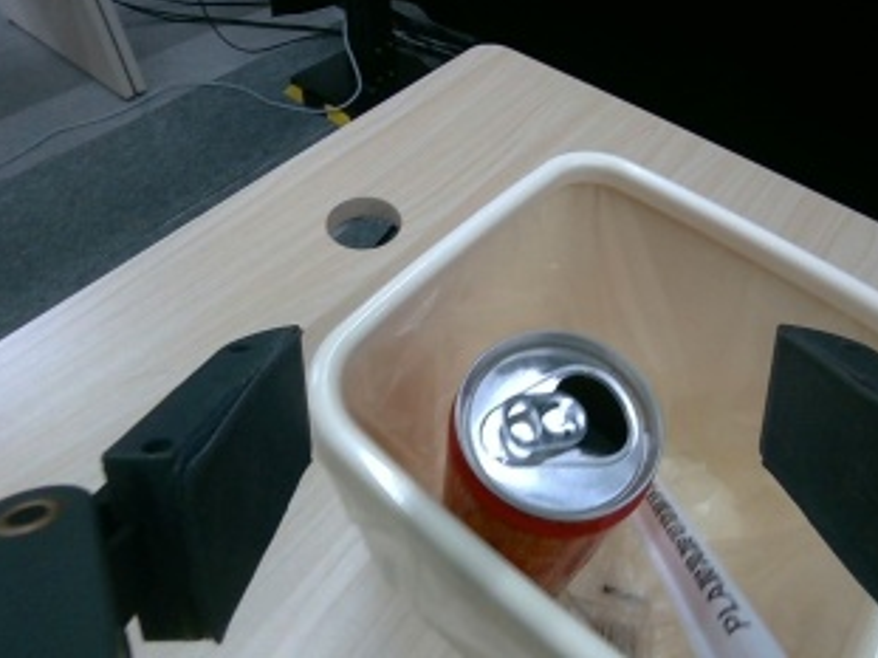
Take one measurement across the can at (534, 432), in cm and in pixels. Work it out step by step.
Actual span ≈ 5.3 cm
Endpoints: (468, 376), (628, 513)
Span in the image = sqrt((628 - 468)^2 + (513 - 376)^2) = 211 px
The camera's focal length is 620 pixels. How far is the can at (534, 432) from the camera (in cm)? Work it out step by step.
Depth = focal length * actual span / span in the image = 620 * 5.3 / 211 = 15.6 cm
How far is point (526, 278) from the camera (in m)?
0.25
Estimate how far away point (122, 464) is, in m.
0.06
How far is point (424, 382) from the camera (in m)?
0.22
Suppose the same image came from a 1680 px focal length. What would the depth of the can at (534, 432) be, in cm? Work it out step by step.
Depth = focal length * actual span / span in the image = 1680 * 5.3 / 211 = 42.2 cm
